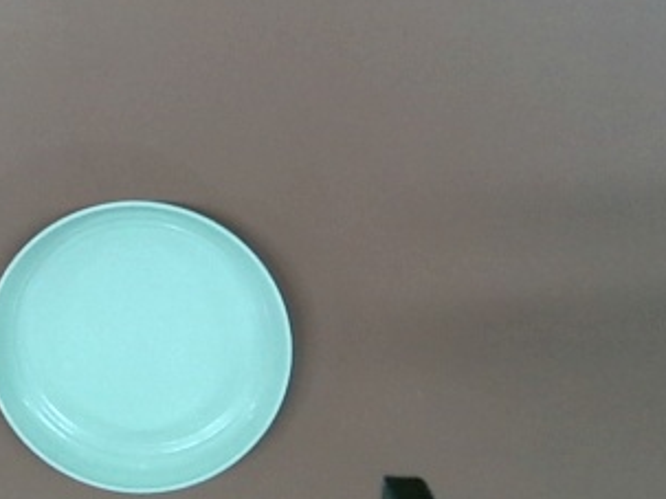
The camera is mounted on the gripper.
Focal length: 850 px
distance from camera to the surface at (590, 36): 55 cm
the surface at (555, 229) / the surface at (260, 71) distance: 22 cm
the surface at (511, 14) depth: 54 cm
